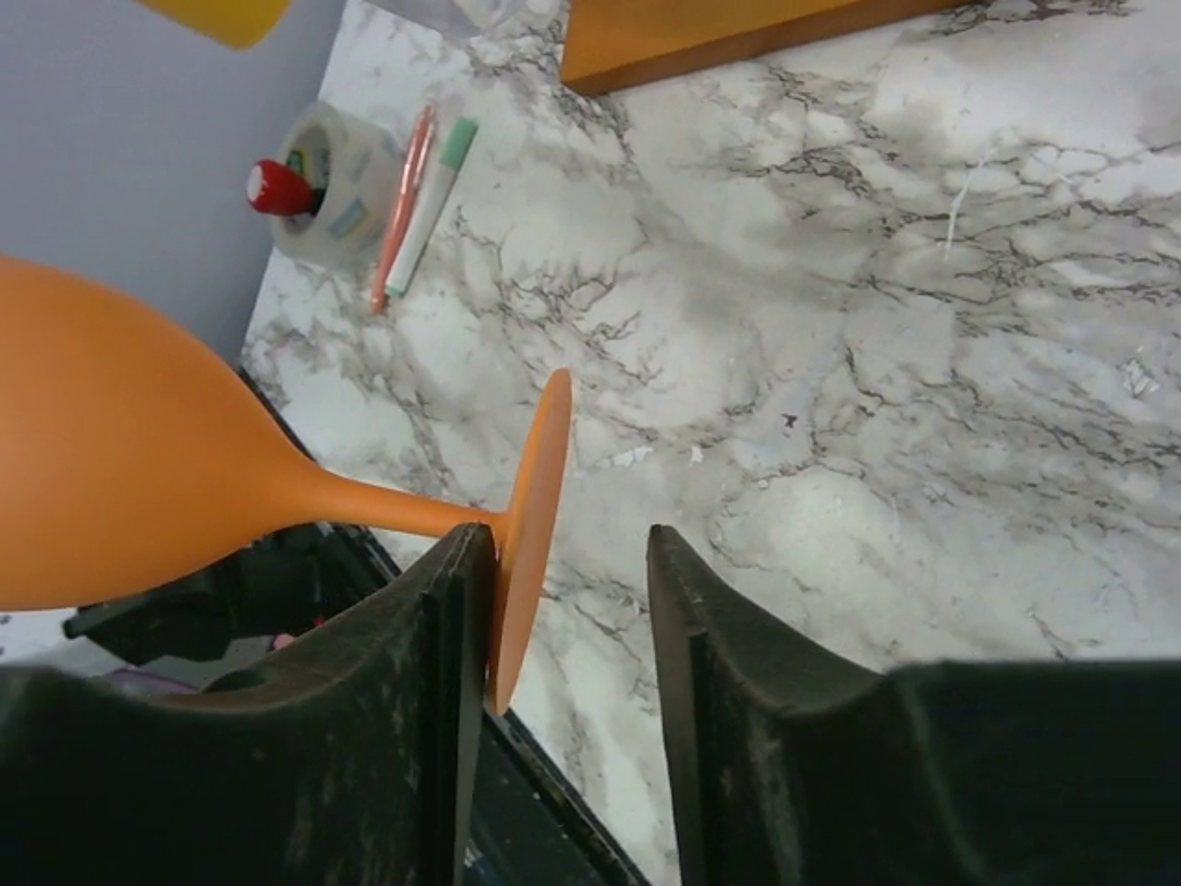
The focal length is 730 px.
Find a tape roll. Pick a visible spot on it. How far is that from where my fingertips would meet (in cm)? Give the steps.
Where the fingertips would meet: pixel (567, 543), depth ≈ 14.9 cm
Tape roll: pixel (345, 155), depth ≈ 47.3 cm
Forward = object depth - fingertip depth = 47.3 - 14.9 = 32.4 cm
Right of the fingertips ≈ -15.9 cm
Down from the fingertips ≈ -21.2 cm
Straight-line distance = √(forward² + right² + down²) = √(32.4² + (-15.9)² + (-21.2)²) = 41.9 cm
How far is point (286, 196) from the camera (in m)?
0.485
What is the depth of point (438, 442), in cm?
45.0
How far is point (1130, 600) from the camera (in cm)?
21.5
